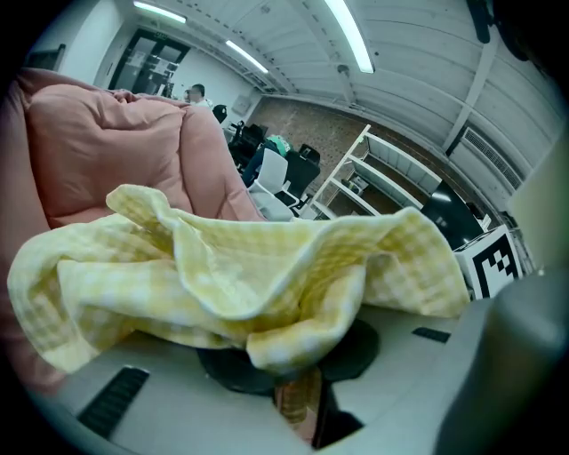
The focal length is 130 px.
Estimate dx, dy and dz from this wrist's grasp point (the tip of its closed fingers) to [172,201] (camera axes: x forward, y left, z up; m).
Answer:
(0.172, 0.303, 0.119)

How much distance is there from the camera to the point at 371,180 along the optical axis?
1.87m

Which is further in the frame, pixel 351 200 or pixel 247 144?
pixel 247 144

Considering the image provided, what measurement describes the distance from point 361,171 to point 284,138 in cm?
226.3

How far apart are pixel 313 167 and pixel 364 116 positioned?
1.87m

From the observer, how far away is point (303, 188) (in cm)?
167.9

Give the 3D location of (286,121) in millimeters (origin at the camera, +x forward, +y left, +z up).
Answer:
(3088, -6, 2867)

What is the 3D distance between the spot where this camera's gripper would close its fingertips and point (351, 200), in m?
2.40

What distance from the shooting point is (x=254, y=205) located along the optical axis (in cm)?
49.3

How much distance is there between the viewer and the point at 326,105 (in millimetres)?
2358

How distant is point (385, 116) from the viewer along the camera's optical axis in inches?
65.67

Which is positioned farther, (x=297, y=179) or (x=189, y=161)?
(x=297, y=179)

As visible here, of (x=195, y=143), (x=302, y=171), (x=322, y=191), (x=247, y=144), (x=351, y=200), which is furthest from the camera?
(x=247, y=144)

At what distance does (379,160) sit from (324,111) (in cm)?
179.1

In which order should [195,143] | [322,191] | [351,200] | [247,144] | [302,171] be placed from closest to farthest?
1. [195,143]
2. [302,171]
3. [322,191]
4. [351,200]
5. [247,144]

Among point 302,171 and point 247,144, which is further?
point 247,144

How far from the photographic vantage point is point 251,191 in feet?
4.19

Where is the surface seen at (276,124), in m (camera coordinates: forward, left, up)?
(3.284, 0.272, 2.916)

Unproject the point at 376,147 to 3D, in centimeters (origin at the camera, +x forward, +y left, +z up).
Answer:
(161.4, -134.8, 119.8)

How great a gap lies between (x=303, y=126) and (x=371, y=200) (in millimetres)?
2360

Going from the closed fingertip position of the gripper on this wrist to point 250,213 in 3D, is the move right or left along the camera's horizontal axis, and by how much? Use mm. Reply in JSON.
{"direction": "left", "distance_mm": 135}

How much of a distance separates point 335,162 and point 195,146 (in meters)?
2.60

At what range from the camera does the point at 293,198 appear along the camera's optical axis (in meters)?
1.59

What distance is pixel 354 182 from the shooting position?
191.0 centimetres

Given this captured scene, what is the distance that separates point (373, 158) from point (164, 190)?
2687 mm

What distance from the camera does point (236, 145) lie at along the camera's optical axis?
242.3cm
